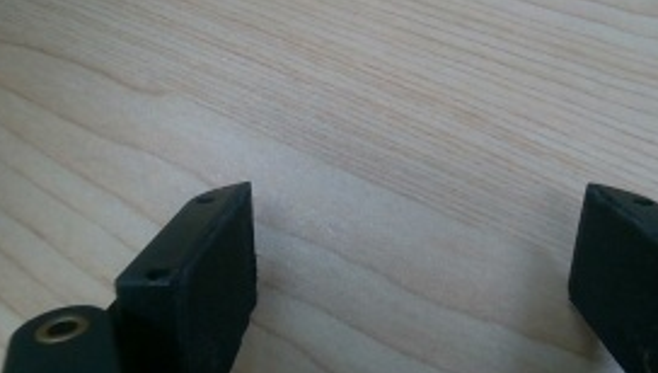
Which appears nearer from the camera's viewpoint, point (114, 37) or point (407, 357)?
point (407, 357)

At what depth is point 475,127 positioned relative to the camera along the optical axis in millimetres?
125

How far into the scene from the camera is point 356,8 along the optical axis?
14.8 cm

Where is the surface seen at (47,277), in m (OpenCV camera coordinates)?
(-0.059, 0.019, 0.114)

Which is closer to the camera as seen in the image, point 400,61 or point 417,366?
point 417,366

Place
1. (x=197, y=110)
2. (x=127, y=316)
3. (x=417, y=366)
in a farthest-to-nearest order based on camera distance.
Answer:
(x=197, y=110) → (x=417, y=366) → (x=127, y=316)

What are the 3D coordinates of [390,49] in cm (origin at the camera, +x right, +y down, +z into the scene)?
(1.7, -3.6, 14.0)

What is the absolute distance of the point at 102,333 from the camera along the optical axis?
2.48 inches

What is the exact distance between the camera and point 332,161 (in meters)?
0.12

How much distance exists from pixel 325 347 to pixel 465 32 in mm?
91

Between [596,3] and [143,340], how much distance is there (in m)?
0.14

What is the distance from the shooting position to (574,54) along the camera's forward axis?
13.5 centimetres

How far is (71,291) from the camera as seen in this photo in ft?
0.37

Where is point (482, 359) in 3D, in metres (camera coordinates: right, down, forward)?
(0.029, 0.033, 0.098)

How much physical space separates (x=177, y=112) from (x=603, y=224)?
100mm

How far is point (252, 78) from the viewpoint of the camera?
0.452 ft

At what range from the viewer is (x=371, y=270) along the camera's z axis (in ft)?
0.36

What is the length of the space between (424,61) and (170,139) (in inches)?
2.63

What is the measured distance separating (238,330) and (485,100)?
81mm

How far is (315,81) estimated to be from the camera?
0.446 ft

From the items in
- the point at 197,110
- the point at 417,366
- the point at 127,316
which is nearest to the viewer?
the point at 127,316

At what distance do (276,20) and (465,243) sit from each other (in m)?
0.08

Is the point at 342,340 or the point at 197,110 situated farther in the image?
the point at 197,110
